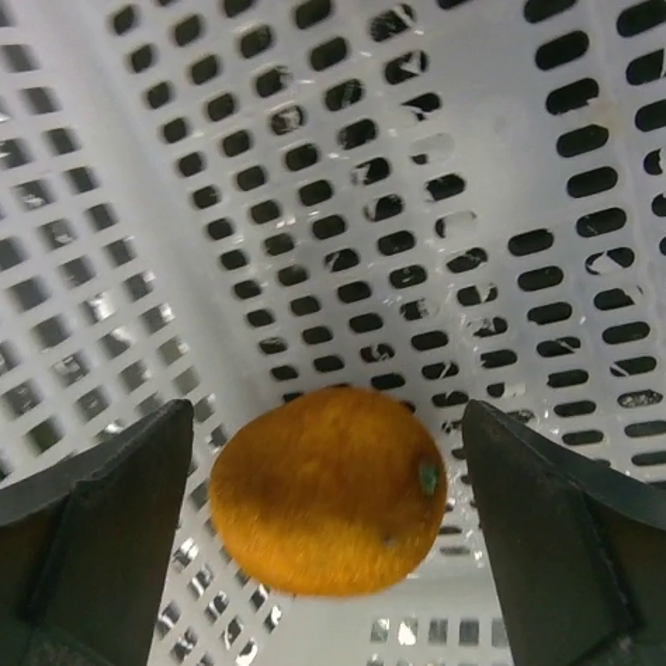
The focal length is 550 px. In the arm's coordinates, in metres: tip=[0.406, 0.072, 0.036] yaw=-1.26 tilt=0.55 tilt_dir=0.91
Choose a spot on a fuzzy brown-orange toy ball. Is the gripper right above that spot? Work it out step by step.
Fuzzy brown-orange toy ball: pixel (329, 485)
Where the gripper would land: (326, 414)
Gap right in the image: about 0.010 m
Gap up in the image: about -0.003 m
Image right, in the arm's axes = (cos(yaw), sin(yaw)) = (cos(-1.26), sin(-1.26)) = (0.306, -0.952)
Image up, in the arm's axes = (-sin(yaw), cos(yaw)) = (0.952, 0.306)
Move = gap right * image right + gap up * image up = 0.010 * (0.306, -0.952) + (-0.003) * (0.952, 0.306) = (0.000, -0.010) m
Goal = tip + move = (0.406, 0.072) + (0.000, -0.010) = (0.406, 0.062) m
Length of the move = sqrt(0.000^2 + (-0.010)^2) = 0.010 m
Lined up (within 0.02 m)? 0.010 < 0.02, so yes
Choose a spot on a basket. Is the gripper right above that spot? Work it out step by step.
Basket: pixel (235, 207)
Where the gripper would land: (326, 414)
Gap right in the image: about -0.034 m
Gap up in the image: about 0.050 m
Image right, in the arm's axes = (cos(yaw), sin(yaw)) = (cos(-1.26), sin(-1.26)) = (0.306, -0.952)
Image up, in the arm's axes = (-sin(yaw), cos(yaw)) = (0.952, 0.306)
Move = gap right * image right + gap up * image up = -0.034 * (0.306, -0.952) + 0.050 * (0.952, 0.306) = (0.037, 0.048) m
Goal = tip + move = (0.406, 0.072) + (0.037, 0.048) = (0.443, 0.120) m
Length of the move = sqrt(0.037^2 + 0.048^2) = 0.061 m
Lined up (within 0.02 m)? 0.061 >= 0.02, so no
